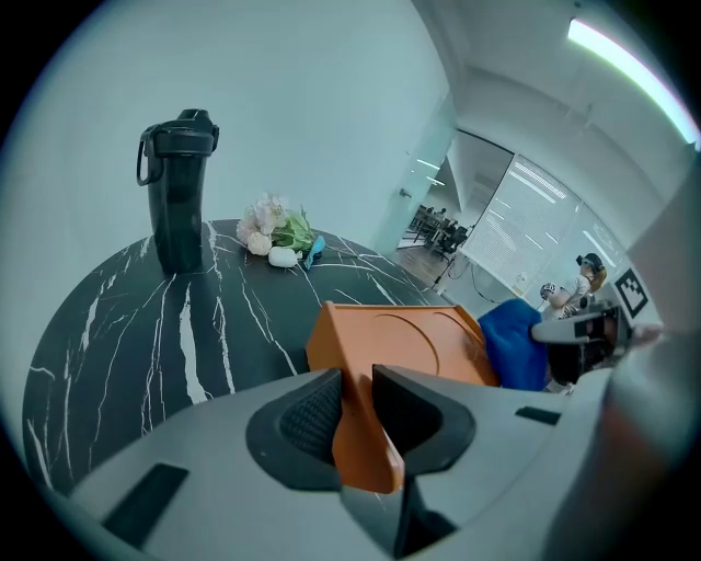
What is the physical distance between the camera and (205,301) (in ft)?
0.552

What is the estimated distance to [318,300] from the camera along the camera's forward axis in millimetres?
257

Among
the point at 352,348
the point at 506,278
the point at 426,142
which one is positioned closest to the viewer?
the point at 352,348

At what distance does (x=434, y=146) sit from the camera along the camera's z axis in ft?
5.293

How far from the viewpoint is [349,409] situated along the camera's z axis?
10.1cm

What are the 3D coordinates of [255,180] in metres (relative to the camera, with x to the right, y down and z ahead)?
(-0.511, -0.547, 0.712)

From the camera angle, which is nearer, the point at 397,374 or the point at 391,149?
the point at 397,374

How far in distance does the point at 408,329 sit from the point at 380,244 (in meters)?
2.121

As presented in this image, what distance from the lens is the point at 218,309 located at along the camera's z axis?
0.170 meters

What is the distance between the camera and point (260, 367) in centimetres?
14.4

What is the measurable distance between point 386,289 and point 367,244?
65.78 inches

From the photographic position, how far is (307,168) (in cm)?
87.3

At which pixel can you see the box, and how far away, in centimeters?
(404,340), 15.2 centimeters

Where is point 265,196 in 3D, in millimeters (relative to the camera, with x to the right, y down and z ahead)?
(-162, -163, 265)

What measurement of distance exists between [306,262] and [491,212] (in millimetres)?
2619

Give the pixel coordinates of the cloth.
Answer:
[514,346]

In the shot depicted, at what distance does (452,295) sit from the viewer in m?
2.051

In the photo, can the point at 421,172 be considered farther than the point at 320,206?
Yes

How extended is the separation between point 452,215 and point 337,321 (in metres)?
4.594
